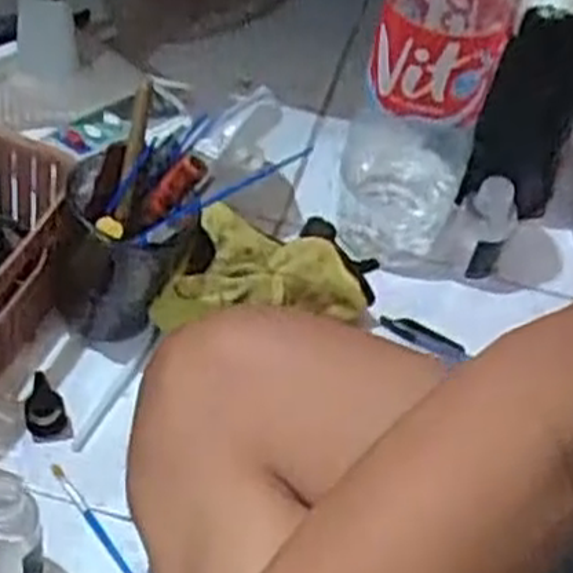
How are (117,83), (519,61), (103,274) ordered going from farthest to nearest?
(117,83) → (519,61) → (103,274)

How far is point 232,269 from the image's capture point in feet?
2.132

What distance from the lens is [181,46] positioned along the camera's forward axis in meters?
0.999

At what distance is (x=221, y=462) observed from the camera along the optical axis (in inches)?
17.43

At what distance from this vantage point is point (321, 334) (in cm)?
48.9

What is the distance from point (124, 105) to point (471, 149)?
0.264m

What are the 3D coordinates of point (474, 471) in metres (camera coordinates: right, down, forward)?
(0.063, 0.063, 0.337)

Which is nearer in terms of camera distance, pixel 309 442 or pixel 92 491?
pixel 309 442

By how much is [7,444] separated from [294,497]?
0.783 feet

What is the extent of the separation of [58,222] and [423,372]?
26.5 centimetres

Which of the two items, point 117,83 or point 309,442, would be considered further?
point 117,83

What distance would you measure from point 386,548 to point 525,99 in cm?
47.5

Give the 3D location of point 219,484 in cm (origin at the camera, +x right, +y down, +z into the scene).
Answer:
(-3.0, 9.0, 44.1)

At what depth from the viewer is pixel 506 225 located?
753mm

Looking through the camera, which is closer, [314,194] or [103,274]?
[103,274]

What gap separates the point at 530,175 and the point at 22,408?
1.428ft

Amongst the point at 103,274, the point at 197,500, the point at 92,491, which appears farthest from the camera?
the point at 103,274

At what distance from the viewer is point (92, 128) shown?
2.485 feet

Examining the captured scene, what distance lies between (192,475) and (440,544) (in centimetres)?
14.1

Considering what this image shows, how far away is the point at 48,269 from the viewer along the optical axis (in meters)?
0.632

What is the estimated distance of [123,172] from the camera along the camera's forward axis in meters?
0.636

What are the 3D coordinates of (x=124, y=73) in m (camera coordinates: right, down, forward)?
(-0.136, -0.177, 0.824)

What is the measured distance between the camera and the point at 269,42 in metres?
1.103
